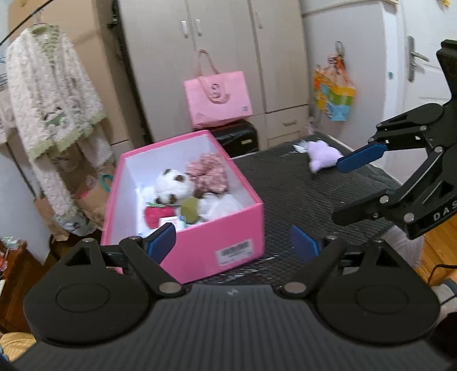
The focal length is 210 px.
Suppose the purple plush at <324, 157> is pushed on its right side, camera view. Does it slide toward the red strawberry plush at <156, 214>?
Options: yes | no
yes
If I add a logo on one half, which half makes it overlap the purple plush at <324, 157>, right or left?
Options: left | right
right
